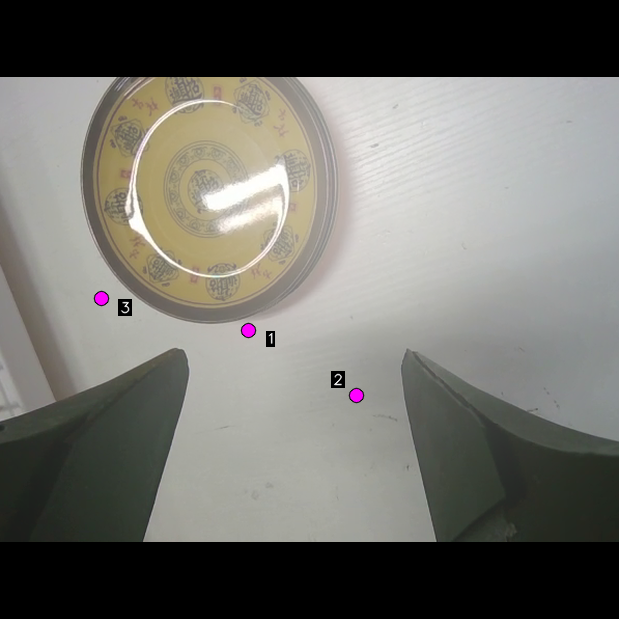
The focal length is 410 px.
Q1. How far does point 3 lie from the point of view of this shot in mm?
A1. 296

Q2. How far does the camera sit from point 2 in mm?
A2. 259

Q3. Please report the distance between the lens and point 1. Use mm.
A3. 269

